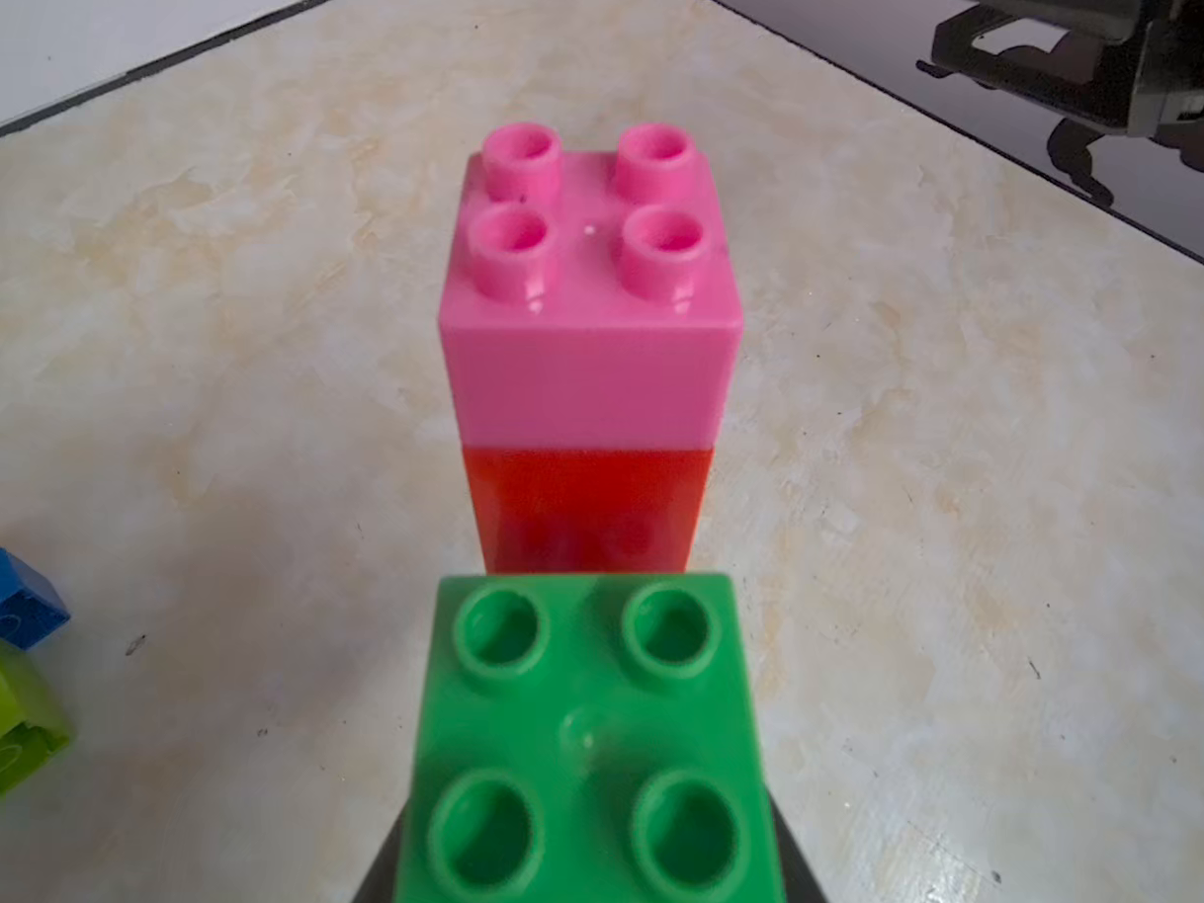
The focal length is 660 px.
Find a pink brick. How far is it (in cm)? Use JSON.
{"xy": [589, 301], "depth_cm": 7.0}
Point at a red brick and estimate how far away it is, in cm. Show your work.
Position in the image: (589, 507)
Endpoints: (475, 510), (699, 512)
Span in the image = sqrt((699 - 475)^2 + (512 - 510)^2) = 224 px
Actual span ≈ 3.0 cm
Distance = focal length * actual span / span in the image = 660 * 3.0 / 224 = 8.8 cm
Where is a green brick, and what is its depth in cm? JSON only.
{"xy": [589, 773], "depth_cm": 6.0}
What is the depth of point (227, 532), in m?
0.27
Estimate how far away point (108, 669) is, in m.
0.24
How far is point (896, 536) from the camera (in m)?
0.31
